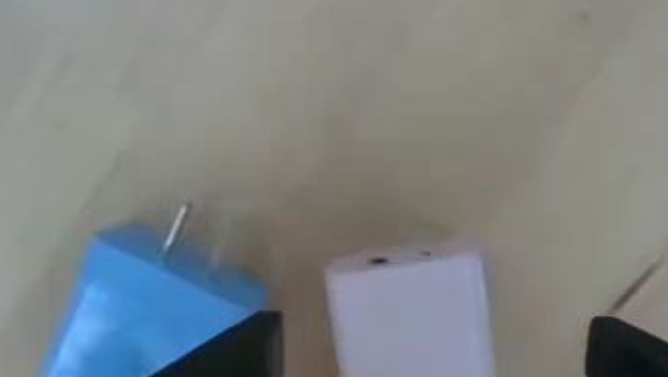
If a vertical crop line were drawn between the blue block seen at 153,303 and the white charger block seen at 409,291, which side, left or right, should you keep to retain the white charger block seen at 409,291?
Right

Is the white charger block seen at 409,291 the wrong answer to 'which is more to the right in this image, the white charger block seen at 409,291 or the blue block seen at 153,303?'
No

